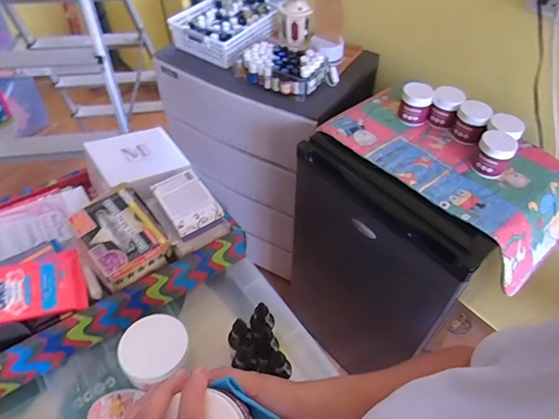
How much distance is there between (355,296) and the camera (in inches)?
57.80

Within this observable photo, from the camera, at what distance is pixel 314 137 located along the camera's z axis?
0.952 metres

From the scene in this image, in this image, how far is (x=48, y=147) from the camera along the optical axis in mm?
1278

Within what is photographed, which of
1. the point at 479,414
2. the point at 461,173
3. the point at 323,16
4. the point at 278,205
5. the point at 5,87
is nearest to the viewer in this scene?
the point at 479,414

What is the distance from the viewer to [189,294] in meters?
0.721

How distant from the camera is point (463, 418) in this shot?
0.816 ft

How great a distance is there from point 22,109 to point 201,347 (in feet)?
6.728

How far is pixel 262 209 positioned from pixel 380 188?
61.7 centimetres

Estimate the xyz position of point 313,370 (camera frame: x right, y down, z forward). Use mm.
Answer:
(53, 251, 629)

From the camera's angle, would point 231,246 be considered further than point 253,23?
No

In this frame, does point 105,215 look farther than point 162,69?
No

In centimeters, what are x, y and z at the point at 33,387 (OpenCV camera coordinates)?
(-35.8, 26.0, 61.4)

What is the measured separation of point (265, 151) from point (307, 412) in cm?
87.9

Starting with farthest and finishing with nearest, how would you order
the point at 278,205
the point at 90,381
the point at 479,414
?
the point at 278,205, the point at 90,381, the point at 479,414

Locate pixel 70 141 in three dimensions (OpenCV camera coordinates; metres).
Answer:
(-0.639, -0.209, 1.286)

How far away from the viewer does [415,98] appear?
922 mm

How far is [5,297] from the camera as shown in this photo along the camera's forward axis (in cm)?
57.8

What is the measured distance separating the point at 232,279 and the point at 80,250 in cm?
25.0

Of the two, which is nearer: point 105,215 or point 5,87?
point 105,215

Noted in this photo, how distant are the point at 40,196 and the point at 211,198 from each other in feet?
1.062

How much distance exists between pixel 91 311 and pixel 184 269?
13.8cm

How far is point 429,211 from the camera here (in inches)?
31.53

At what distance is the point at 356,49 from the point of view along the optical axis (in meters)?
1.205
